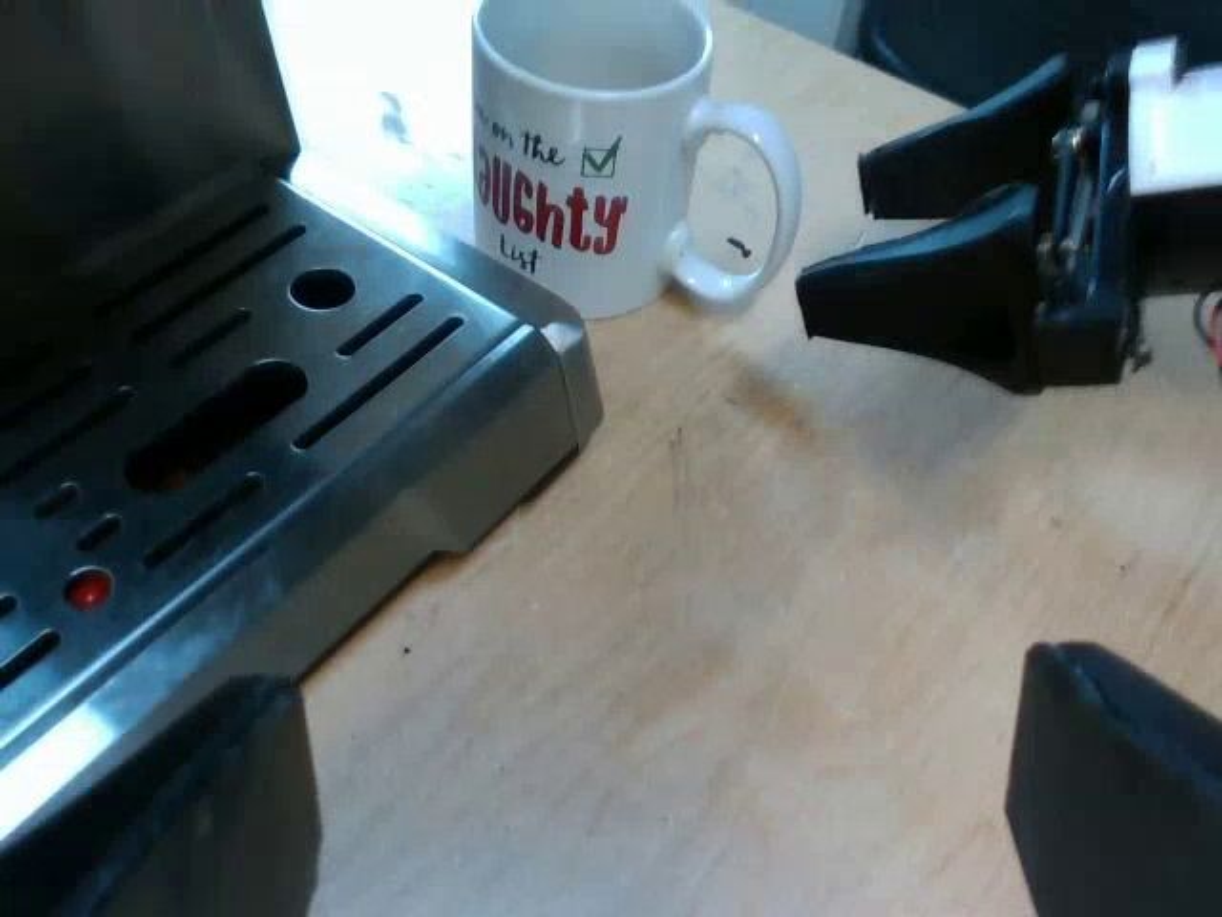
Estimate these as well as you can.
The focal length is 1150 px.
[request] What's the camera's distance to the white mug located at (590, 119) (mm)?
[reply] 363
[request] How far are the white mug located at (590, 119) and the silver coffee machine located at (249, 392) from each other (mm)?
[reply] 136
